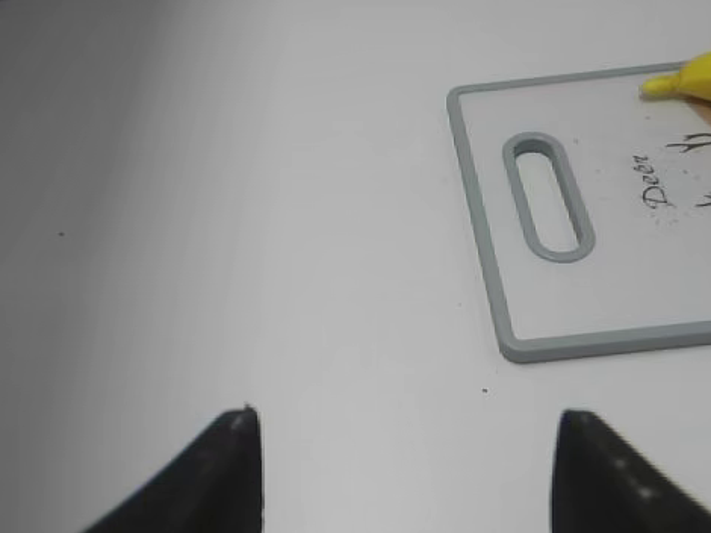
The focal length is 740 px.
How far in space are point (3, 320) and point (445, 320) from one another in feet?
0.833

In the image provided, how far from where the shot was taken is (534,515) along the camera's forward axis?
33.5cm

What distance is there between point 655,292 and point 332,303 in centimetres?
17.9

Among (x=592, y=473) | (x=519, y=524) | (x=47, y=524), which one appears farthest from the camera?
(x=47, y=524)

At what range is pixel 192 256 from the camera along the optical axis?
0.459 m

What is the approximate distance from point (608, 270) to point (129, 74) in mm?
392

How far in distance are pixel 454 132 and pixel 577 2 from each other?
0.187m

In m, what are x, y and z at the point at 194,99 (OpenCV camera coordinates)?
(-0.119, -0.124, 0.560)

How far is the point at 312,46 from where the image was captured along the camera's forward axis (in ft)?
1.931

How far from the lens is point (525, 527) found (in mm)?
332

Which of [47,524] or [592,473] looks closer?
[592,473]

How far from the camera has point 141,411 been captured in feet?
1.290

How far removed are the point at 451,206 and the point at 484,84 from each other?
0.378ft

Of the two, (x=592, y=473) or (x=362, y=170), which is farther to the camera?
(x=362, y=170)

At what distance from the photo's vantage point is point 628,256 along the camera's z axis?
1.362ft

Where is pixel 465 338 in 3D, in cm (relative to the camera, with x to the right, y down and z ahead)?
(6.0, 3.9, 40.0)

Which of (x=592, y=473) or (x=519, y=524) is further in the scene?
(x=519, y=524)

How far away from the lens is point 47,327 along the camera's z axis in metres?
0.435

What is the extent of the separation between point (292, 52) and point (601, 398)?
364mm

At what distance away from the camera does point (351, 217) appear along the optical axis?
0.467 meters

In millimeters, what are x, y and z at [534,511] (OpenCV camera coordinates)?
(82, 112, 337)

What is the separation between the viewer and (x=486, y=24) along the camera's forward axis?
0.583 meters

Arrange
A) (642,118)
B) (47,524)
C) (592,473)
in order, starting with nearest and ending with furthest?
(592,473) < (47,524) < (642,118)
